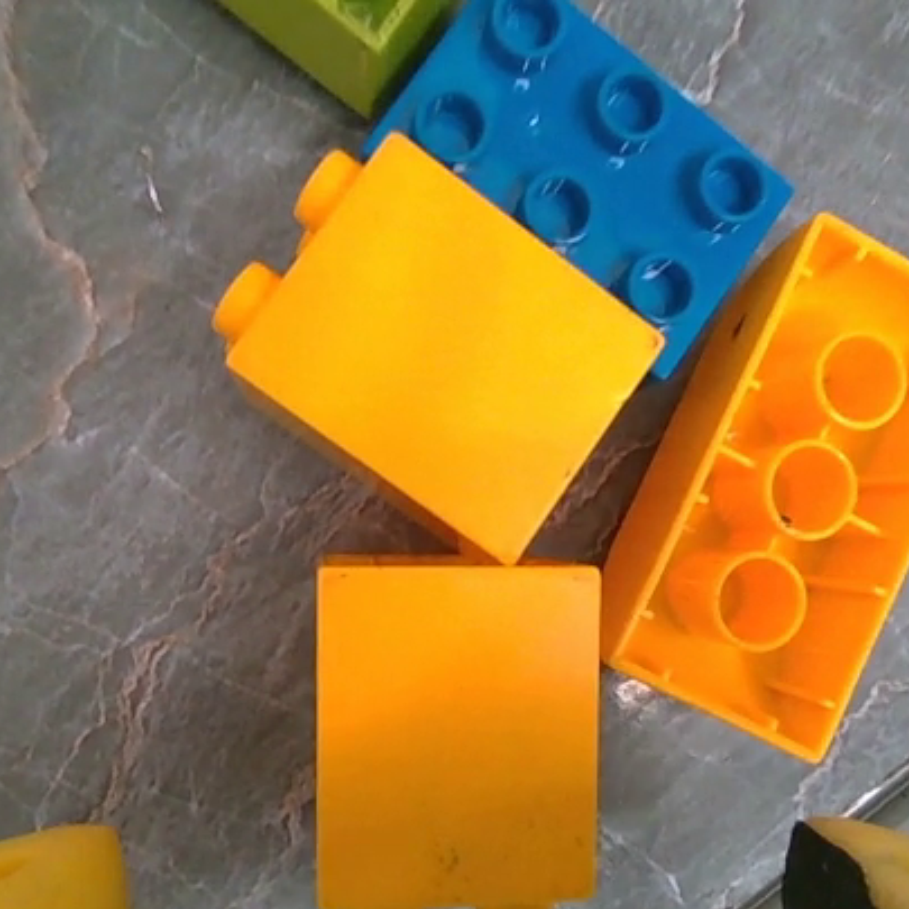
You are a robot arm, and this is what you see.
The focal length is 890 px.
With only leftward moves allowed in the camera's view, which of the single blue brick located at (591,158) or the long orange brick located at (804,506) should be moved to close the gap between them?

the long orange brick

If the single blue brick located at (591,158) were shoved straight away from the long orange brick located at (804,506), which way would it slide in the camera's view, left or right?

left

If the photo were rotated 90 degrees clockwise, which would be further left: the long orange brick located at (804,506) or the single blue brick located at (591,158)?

the long orange brick

